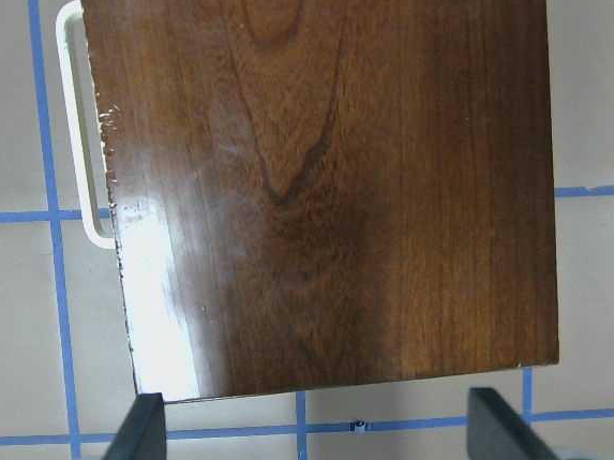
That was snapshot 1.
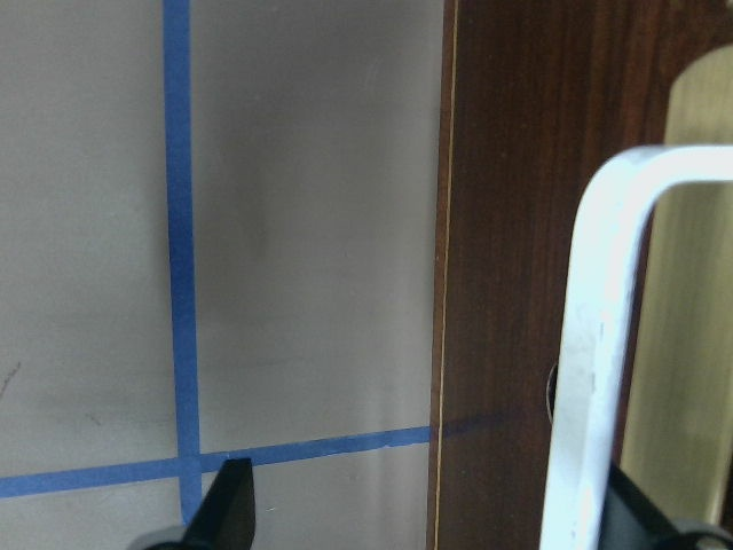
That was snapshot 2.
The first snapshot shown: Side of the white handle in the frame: left.
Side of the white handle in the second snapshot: right.
